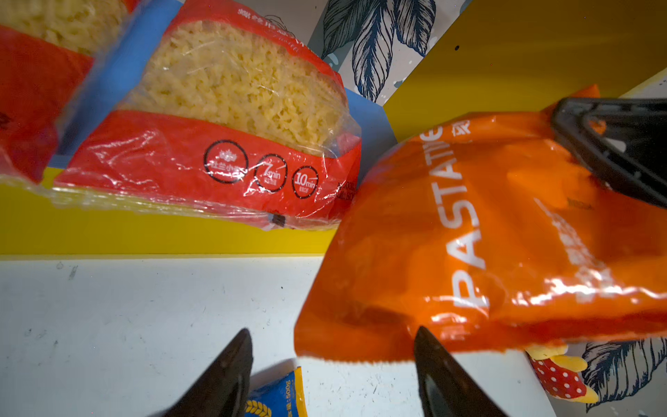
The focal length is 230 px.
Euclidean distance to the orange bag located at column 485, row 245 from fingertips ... 78 millimeters
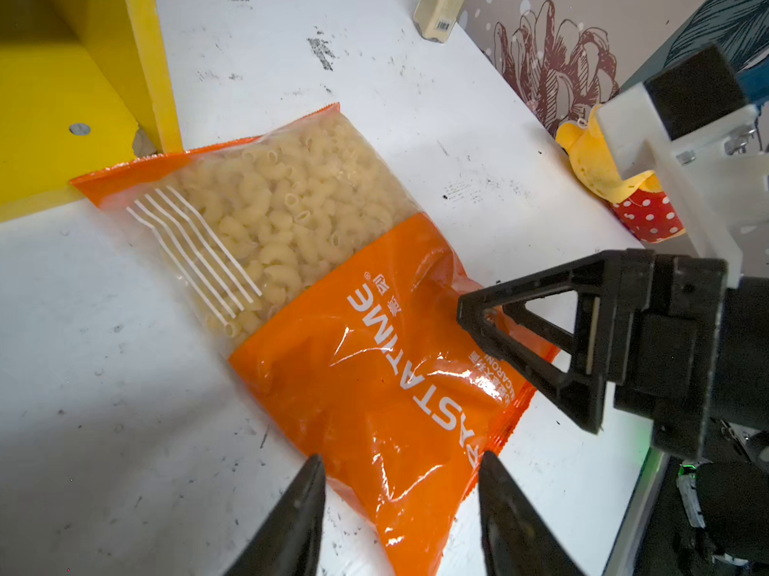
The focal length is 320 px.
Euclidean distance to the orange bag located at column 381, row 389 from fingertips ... 87 millimeters
